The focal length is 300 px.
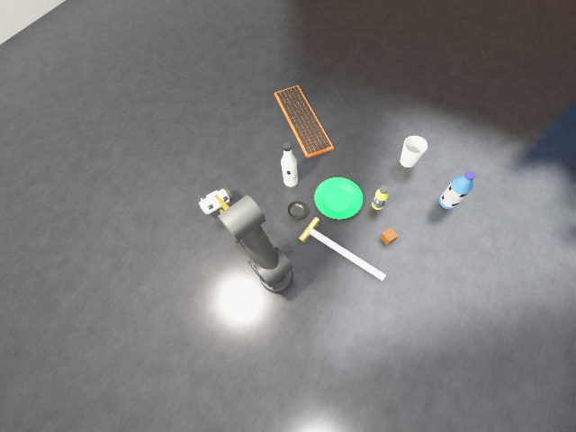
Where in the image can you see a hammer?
(338, 248)

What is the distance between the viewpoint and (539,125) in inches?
51.99

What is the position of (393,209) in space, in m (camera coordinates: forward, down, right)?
(1.190, -0.027, 0.419)

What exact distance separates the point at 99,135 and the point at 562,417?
2.06 meters

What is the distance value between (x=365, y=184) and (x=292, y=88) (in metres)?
0.64

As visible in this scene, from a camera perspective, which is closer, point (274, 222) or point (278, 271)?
point (278, 271)

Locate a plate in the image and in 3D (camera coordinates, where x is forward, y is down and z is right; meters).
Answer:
(338, 198), at (1.224, -0.071, 0.207)

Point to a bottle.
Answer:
[457, 190]

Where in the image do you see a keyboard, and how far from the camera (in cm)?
[303, 121], 140.2 cm

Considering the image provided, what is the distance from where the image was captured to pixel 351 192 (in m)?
1.23

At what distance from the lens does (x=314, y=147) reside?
1.33 m

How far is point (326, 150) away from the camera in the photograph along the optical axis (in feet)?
4.36

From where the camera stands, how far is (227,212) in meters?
0.81

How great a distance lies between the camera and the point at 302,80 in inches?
61.01

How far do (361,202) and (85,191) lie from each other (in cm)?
119.7

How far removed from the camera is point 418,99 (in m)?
1.44

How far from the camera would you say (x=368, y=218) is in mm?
1180

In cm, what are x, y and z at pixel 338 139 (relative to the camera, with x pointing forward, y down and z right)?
(136.5, -34.9, 23.1)

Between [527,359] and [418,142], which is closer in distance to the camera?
[527,359]

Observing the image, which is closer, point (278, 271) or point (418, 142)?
point (278, 271)

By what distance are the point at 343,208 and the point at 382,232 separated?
0.606 ft
